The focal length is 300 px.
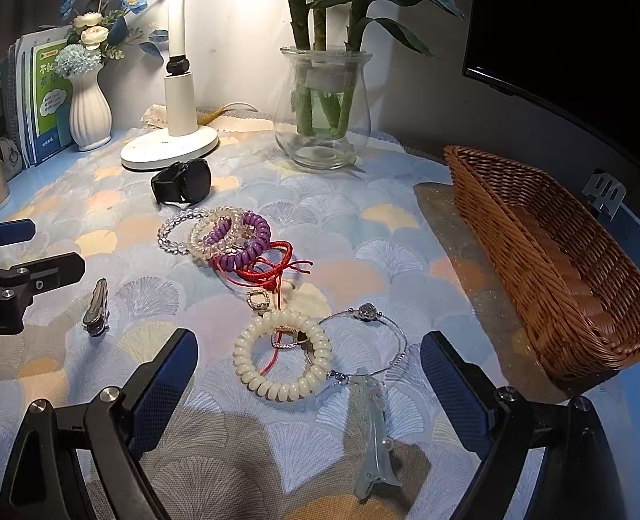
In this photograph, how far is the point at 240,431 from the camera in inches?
5.02

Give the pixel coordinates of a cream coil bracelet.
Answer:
(282, 355)

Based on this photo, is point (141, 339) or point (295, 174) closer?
point (141, 339)

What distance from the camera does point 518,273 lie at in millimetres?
195

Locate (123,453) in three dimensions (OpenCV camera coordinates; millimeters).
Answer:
(-44, 45, 45)

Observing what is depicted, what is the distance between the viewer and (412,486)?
0.357ft

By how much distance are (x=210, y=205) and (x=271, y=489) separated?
0.838ft

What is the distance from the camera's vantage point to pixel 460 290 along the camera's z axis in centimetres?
21.9

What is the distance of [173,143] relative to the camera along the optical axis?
0.375 metres

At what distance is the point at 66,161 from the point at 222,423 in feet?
1.832

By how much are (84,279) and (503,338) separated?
0.334 meters

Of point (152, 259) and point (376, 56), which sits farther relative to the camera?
point (376, 56)

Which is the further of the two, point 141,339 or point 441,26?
point 441,26

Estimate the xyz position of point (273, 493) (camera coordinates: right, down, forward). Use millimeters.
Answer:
(-20, 110, 104)

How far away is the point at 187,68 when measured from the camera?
0.346 m

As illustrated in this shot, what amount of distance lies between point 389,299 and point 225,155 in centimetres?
30.8

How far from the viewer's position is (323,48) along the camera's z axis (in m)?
0.310

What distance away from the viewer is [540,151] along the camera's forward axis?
1.261 ft
